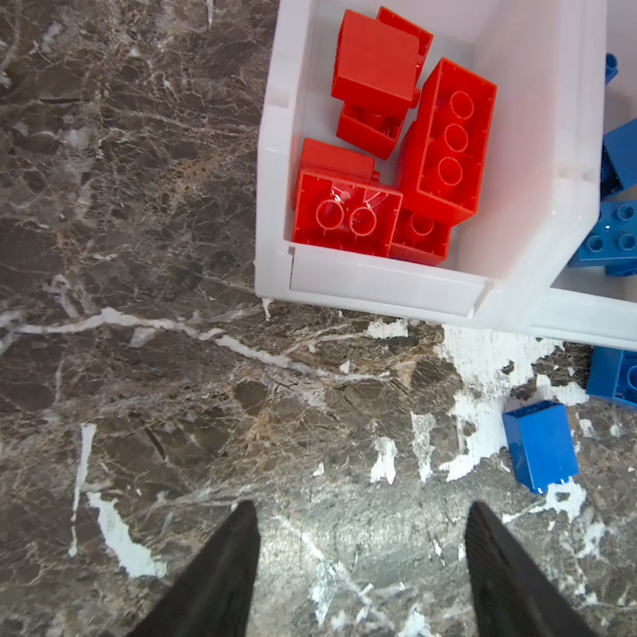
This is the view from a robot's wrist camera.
Would lifting the small blue plastic brick at <537, 428> straight up in the picture leave it on the left side of the image?
no

Say the small blue plastic brick at <537, 428> is blown rightward. Does it drift toward the edge or the middle of the image?
the edge

